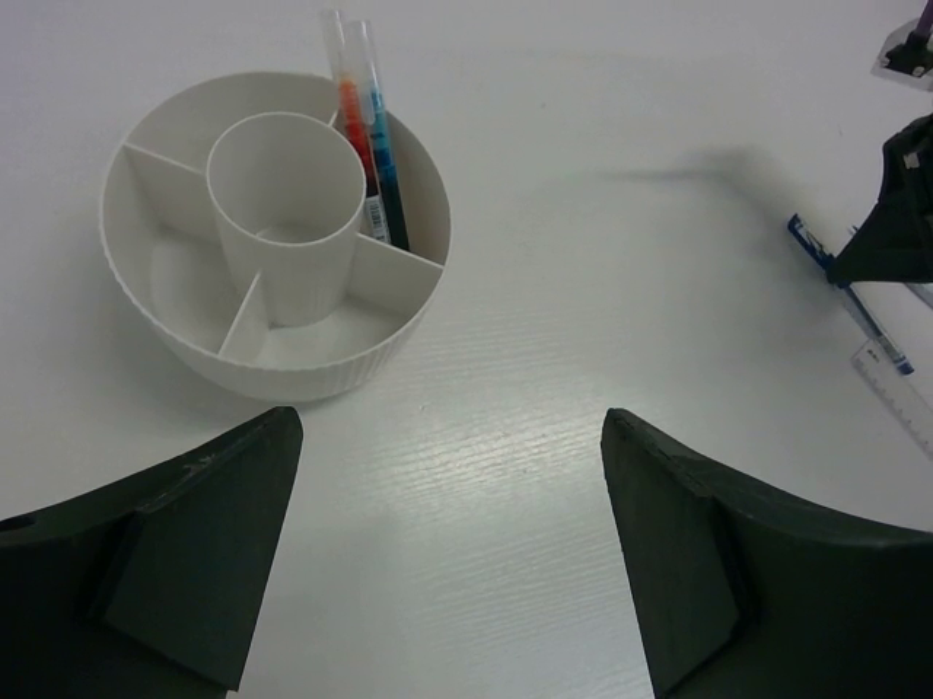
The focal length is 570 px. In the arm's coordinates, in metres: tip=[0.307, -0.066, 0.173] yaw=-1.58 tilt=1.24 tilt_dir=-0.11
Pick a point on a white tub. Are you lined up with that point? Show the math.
White tub: pixel (293, 376)
Going straight down, the gripper lands at: (374, 493)
Offset right in the picture ≈ -0.044 m
Offset up in the picture ≈ 0.039 m
Picture right, in the arm's axes = (cos(yaw), sin(yaw)) = (cos(-1.58), sin(-1.58)) = (-0.009, -1.000)
Picture up, in the arm's axes = (-sin(yaw), cos(yaw)) = (1.000, -0.009)
Move = offset right * picture right + offset up * picture up = -0.044 * (-0.009, -1.000) + 0.039 * (1.000, -0.009) = (0.039, 0.044) m
Target = tip + move = (0.307, -0.066) + (0.039, 0.044) = (0.346, -0.022) m
Length of the move = sqrt(0.039^2 + 0.044^2) = 0.059 m
Lined up (within 0.02 m)? 0.059 >= 0.02, so no
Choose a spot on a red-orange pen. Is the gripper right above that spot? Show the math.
Red-orange pen: pixel (353, 115)
Going straight down, the gripper lands at: (374, 493)
Offset right in the picture ≈ -0.028 m
Offset up in the picture ≈ 0.162 m
Picture right, in the arm's axes = (cos(yaw), sin(yaw)) = (cos(-1.58), sin(-1.58)) = (-0.009, -1.000)
Picture up, in the arm's axes = (-sin(yaw), cos(yaw)) = (1.000, -0.009)
Move = offset right * picture right + offset up * picture up = -0.028 * (-0.009, -1.000) + 0.162 * (1.000, -0.009) = (0.162, 0.027) m
Target = tip + move = (0.307, -0.066) + (0.162, 0.027) = (0.469, -0.039) m
Length of the move = sqrt(0.162^2 + 0.027^2) = 0.164 m
Lined up (within 0.02 m)? 0.164 >= 0.02, so no
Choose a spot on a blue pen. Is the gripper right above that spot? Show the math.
Blue pen: pixel (376, 143)
Going straight down, the gripper lands at: (374, 493)
Offset right in the picture ≈ -0.016 m
Offset up in the picture ≈ 0.156 m
Picture right, in the arm's axes = (cos(yaw), sin(yaw)) = (cos(-1.58), sin(-1.58)) = (-0.009, -1.000)
Picture up, in the arm's axes = (-sin(yaw), cos(yaw)) = (1.000, -0.009)
Move = offset right * picture right + offset up * picture up = -0.016 * (-0.009, -1.000) + 0.156 * (1.000, -0.009) = (0.156, 0.015) m
Target = tip + move = (0.307, -0.066) + (0.156, 0.015) = (0.463, -0.051) m
Length of the move = sqrt(0.156^2 + 0.015^2) = 0.157 m
Lined up (within 0.02 m)? 0.157 >= 0.02, so no
